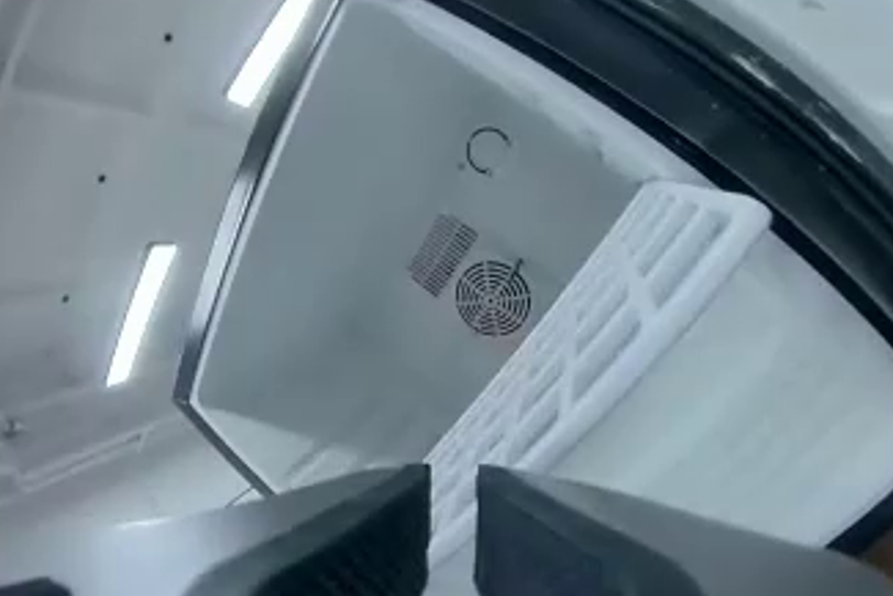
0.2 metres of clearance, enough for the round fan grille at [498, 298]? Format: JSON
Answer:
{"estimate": true}
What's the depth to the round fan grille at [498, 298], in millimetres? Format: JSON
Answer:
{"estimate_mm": 432}
